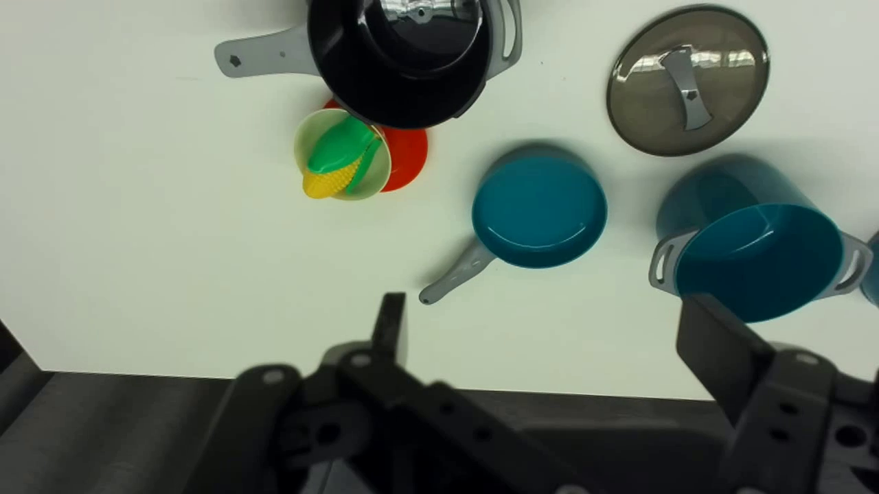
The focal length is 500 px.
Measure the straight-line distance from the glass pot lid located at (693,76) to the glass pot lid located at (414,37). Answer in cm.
roughly 20.7cm
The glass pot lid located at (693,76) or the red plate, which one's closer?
The glass pot lid, it seems.
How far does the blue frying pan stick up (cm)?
It stands 2.2cm high.
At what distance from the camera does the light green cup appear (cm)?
About 39.7cm from the camera.
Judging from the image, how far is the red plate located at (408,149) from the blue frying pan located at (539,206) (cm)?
12.7cm
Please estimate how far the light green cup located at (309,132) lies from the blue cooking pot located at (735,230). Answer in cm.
Around 37.0cm.
